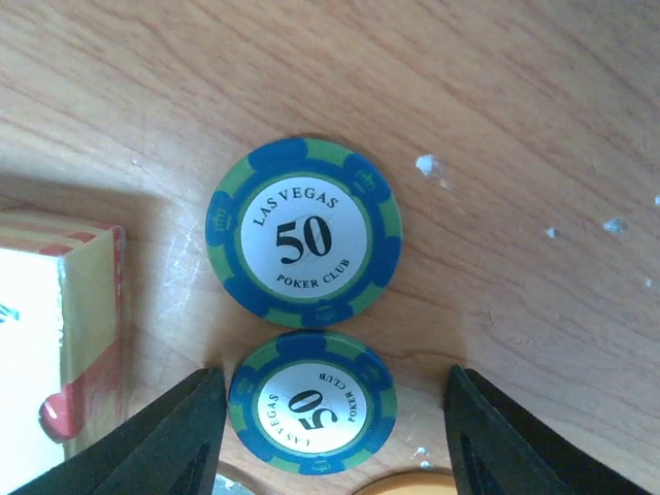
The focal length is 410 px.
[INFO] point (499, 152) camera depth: 0.079 meters
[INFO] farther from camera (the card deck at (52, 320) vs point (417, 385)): Point (417, 385)
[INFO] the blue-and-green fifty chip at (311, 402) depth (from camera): 0.095 meters
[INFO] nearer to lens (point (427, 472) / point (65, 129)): Point (65, 129)
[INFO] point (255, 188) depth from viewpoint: 0.079 meters
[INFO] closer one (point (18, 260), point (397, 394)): Point (18, 260)
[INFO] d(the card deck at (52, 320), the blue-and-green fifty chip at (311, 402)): 0.056 meters
